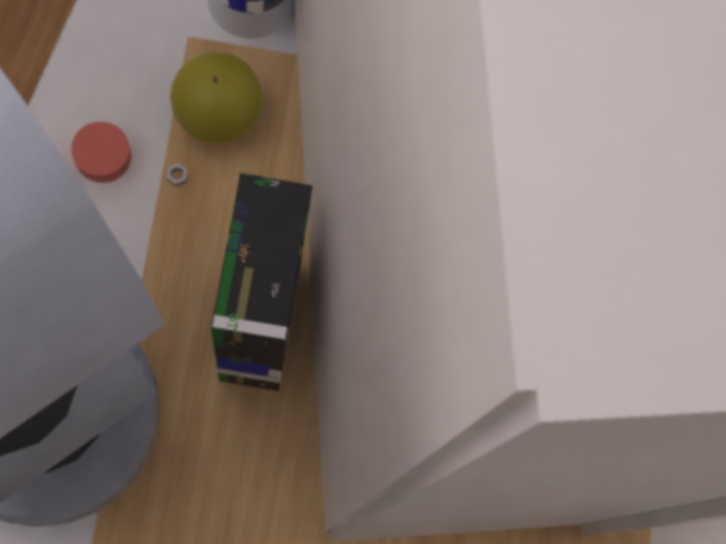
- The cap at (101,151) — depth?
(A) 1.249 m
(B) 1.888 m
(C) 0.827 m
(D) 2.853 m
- C
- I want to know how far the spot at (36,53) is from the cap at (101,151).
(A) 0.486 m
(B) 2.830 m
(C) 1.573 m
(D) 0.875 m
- D
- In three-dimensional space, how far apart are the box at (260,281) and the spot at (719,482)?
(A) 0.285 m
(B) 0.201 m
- A
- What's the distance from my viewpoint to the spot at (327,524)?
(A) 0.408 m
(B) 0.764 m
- B
